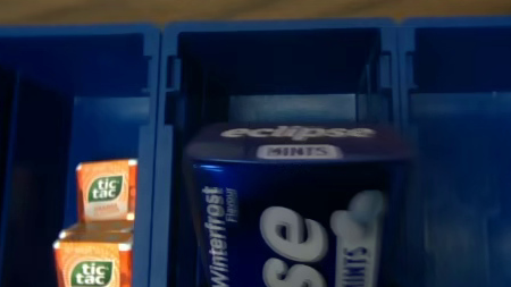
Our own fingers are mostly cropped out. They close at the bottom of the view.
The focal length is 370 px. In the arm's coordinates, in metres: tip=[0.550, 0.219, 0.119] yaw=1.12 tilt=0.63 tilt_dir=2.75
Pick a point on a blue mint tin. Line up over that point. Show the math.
Blue mint tin: pixel (300, 238)
Spot straight below the gripper: (309, 277)
Gap right in the image ≈ 0.000 m
Gap up in the image ≈ 0.012 m
Image right, in the arm's axes = (cos(yaw), sin(yaw)) = (cos(1.12), sin(1.12)) = (0.436, 0.900)
Image up, in the arm's axes = (-sin(yaw), cos(yaw)) = (-0.900, 0.436)
Move = gap right × image right + gap up × image up = 0.000 × (0.436, 0.900) + 0.012 × (-0.900, 0.436) = (-0.011, 0.005) m
Target = tip + move = (0.550, 0.219) + (-0.011, 0.005) = (0.539, 0.224) m
Length of the move = √((-0.011)² + 0.005²) = 0.012 m
Already lined up (within 0.02 m)? 0.012 < 0.02, so yes
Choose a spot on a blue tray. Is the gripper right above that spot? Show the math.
Blue tray: pixel (394, 34)
Spot straight below the gripper: (309, 277)
Gap right in the image ≈ 0.031 m
Gap up in the image ≈ 0.092 m
Image right, in the arm's axes = (cos(yaw), sin(yaw)) = (cos(1.12), sin(1.12)) = (0.436, 0.900)
Image up, in the arm's axes = (-sin(yaw), cos(yaw)) = (-0.900, 0.436)
Move = gap right × image right + gap up × image up = 0.031 × (0.436, 0.900) + 0.092 × (-0.900, 0.436) = (-0.069, 0.068) m
Target = tip + move = (0.550, 0.219) + (-0.069, 0.068) = (0.481, 0.287) m
Length of the move = √((-0.069)² + 0.068²) = 0.097 m
Lined up (within 0.02 m)? 0.097 ≥ 0.02, so no
